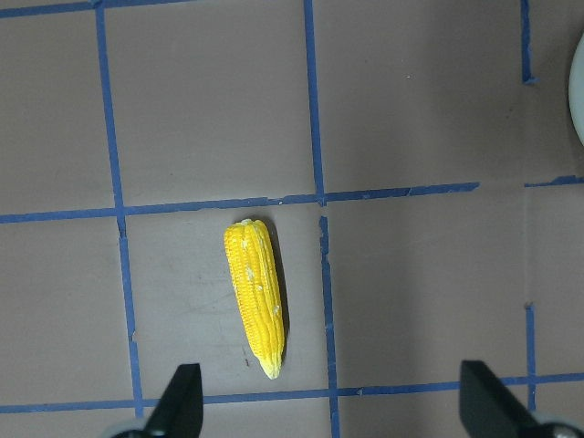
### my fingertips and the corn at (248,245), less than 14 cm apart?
no

